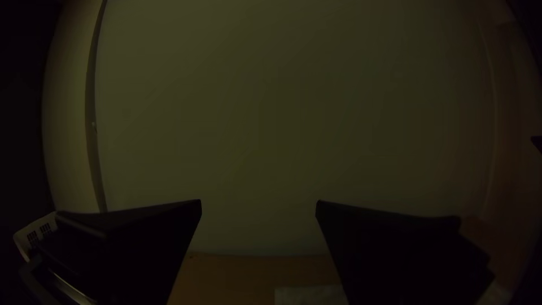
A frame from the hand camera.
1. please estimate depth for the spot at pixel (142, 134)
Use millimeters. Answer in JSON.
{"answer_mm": 504}
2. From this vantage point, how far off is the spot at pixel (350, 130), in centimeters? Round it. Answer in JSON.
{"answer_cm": 46}
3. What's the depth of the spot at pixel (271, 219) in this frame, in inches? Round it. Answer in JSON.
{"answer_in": 20}
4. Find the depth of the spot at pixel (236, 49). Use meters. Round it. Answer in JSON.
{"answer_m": 0.45}
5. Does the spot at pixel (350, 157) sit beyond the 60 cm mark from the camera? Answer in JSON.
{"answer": false}
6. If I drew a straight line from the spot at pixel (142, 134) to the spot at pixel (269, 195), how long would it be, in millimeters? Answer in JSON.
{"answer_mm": 408}
